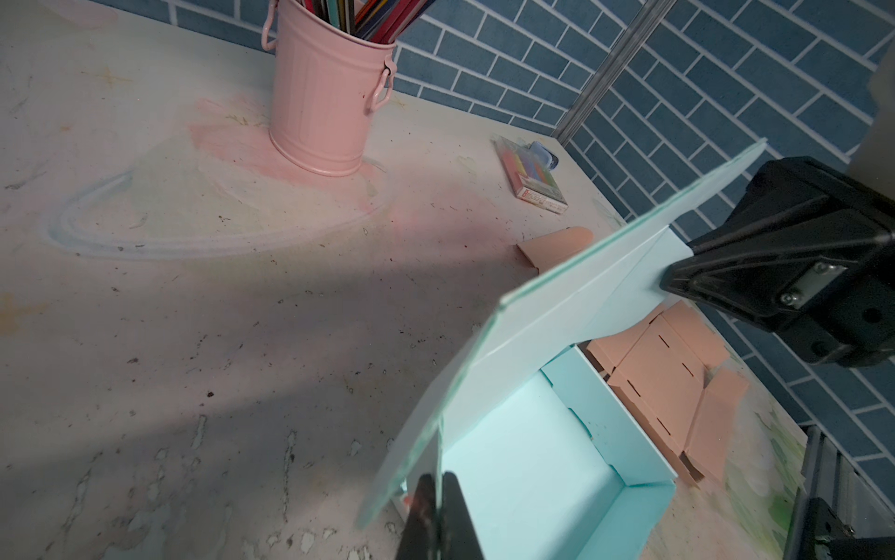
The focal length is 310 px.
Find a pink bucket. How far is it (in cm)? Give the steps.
Pixel: (333, 71)
Opposite edges: (283, 155), (338, 29)
Apparent size = sqrt((338 - 283)^2 + (155 - 29)^2) = 137 px
Real size ≈ 11.8 cm
Depth = focal length * real size / apparent size = 310 * 11.8 / 137 = 26.7 cm
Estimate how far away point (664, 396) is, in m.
0.380
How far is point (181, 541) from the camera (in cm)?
14.4
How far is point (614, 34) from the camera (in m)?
0.664
